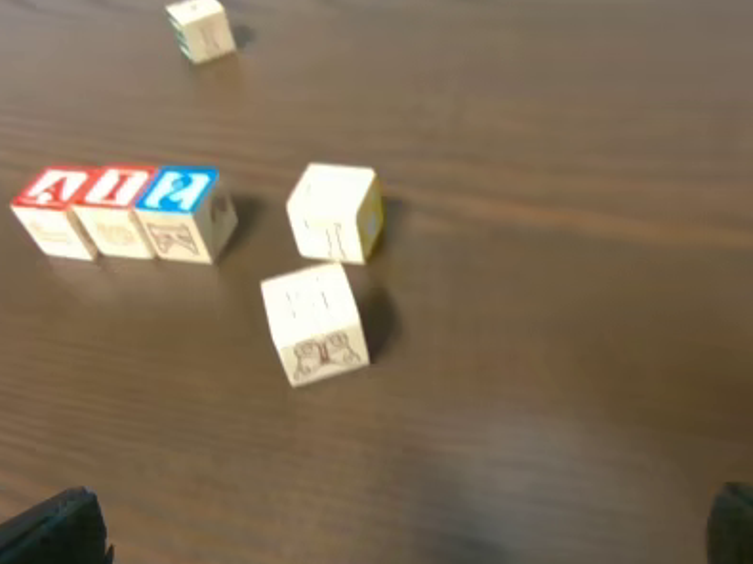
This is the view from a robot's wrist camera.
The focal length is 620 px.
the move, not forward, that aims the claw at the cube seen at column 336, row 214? Left: 2.5 cm / up: 0.2 cm.
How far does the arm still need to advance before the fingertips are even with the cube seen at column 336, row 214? 17.0 cm.
